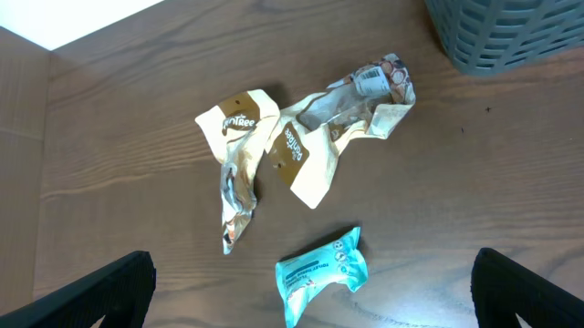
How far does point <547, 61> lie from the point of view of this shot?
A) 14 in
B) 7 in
A
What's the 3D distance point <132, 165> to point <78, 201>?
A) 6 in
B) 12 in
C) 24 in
A
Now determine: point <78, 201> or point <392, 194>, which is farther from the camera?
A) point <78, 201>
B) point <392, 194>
A
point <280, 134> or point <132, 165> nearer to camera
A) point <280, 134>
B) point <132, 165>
A
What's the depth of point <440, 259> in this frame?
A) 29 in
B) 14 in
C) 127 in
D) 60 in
B
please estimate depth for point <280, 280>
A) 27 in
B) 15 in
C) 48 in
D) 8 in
B
